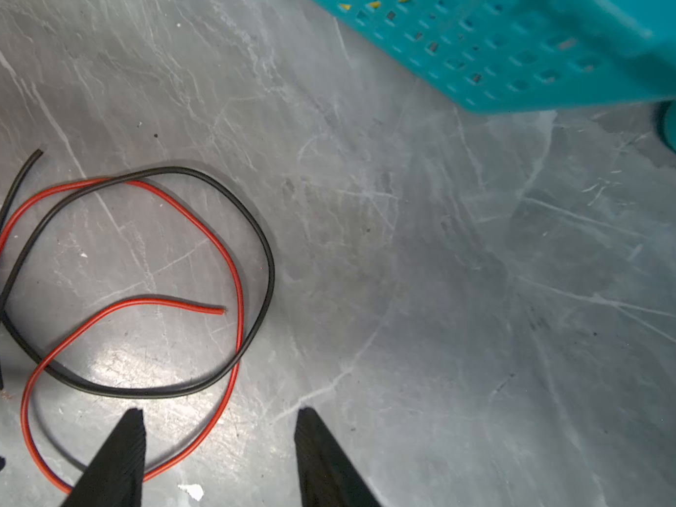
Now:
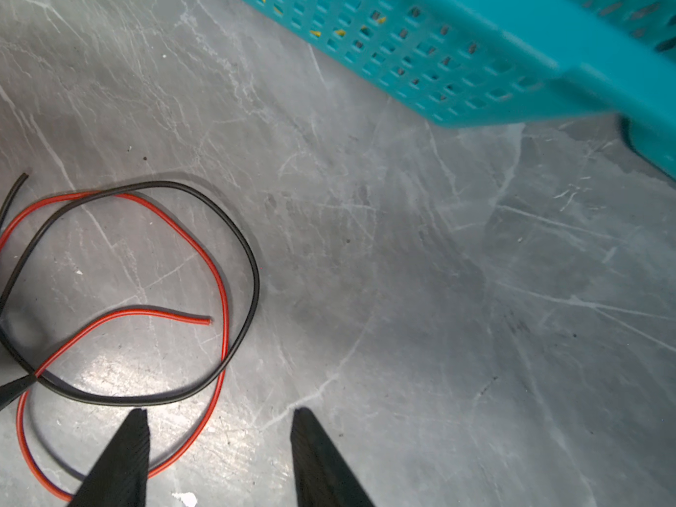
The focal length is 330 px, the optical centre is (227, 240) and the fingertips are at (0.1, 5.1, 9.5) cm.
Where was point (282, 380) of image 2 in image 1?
[295, 372]
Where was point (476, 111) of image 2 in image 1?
[516, 95]
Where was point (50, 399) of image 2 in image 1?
[53, 386]
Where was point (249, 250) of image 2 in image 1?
[264, 237]
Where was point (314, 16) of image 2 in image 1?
out of view
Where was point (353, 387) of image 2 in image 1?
[367, 381]
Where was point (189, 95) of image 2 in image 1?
[205, 69]
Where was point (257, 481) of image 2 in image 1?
[266, 474]
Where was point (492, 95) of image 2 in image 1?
[541, 76]
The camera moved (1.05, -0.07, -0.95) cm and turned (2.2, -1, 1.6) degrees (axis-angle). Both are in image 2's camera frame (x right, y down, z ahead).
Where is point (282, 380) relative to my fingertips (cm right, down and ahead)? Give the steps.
In image 1: (295, 372)
Lens distortion: small
Without the rotation = (295, 372) rotated by (-2.2, 1, -1.6) degrees = (306, 385)
Disparity in x = 306 - 282 = 24 px
Pixels from centre = 306 - 227 = 79 px
Depth = (focal length · move right - pixels from centre · move ahead) / disparity = (330 · 1.05 - 79 · (-0.95)) / 24 = (346.5 - (-75.05)) / 24 = 421.55 / 24 = 17.6 cm
Right of the camera ≈ 3.0 cm
Down from the camera ≈ 6.9 cm
From the fingertips = (right, down, depth) - fingertips = (3.0, 6.9, 17.6) - (0.1, 5.1, 9.5) = (2.9, 1.8, 8.1) cm
Would the fingertips close on that exact spot? no
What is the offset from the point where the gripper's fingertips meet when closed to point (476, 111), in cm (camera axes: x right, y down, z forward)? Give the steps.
In image 1: (516, 95)
Lens distortion: small
Without the rotation = (516, 95) rotated by (-2.2, 1, -1.6) degrees = (517, 100)
Disparity in x = 517 - 476 = 41 px
Pixels from centre = 517 - 227 = 290 px
Depth = (focal length · move right - pixels from centre · move ahead) / disparity = (330 · 1.05 - 290 · (-0.95)) / 41 = (346.5 - (-275.5)) / 41 = 622 / 41 = 15.2 cm
Right of the camera ≈ 11.5 cm
Down from the camera ≈ -5.6 cm
From the fingertips = (right, down, depth) - fingertips = (11.5, -5.6, 15.2) - (0.1, 5.1, 9.5) = (11.4, -10.7, 5.7) cm
Would the fingertips close on that exact spot? no
